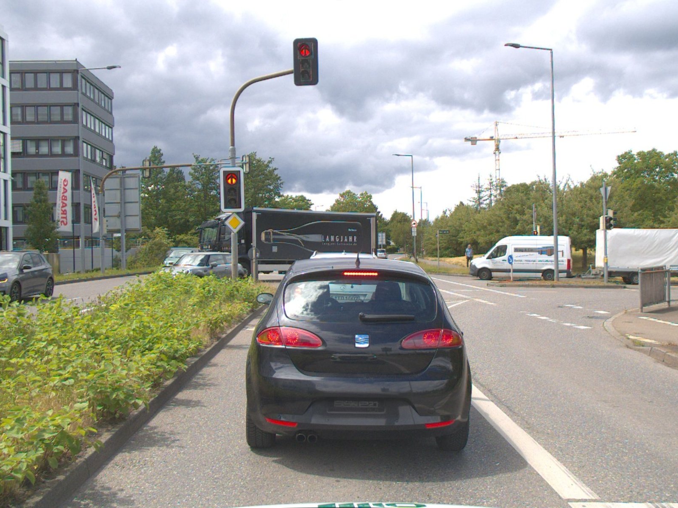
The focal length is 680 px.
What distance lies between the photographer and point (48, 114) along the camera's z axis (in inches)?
2831

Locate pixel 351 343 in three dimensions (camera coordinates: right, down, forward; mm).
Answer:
(87, 603, 4836)

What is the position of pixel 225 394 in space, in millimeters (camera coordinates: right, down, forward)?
(-1217, 1442, 7350)

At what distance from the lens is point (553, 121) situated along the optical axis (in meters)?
31.2

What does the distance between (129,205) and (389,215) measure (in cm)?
1644

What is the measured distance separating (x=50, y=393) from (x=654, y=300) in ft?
52.1

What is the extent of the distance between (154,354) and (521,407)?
3.75 metres

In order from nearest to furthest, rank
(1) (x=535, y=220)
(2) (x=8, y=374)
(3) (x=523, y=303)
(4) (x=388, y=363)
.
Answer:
(4) (x=388, y=363) → (2) (x=8, y=374) → (3) (x=523, y=303) → (1) (x=535, y=220)

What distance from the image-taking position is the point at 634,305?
62.9ft

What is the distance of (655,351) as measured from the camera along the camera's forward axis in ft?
34.2

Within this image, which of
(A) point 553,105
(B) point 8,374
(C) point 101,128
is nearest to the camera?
(B) point 8,374

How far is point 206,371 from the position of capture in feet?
28.2

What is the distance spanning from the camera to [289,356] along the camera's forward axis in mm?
4802

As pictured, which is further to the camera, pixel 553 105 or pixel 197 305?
pixel 553 105

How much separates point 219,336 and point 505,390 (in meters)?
5.04

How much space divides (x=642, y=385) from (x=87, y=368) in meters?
6.24

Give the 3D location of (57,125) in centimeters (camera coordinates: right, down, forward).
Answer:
(-2964, -1285, 7183)

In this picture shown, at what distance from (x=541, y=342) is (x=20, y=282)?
47.7ft

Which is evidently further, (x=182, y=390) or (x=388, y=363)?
(x=182, y=390)

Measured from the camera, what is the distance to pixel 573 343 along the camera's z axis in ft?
38.3

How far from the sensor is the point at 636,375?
8.76 metres

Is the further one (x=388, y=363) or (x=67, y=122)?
(x=67, y=122)

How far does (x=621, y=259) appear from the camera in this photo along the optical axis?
38.3 metres
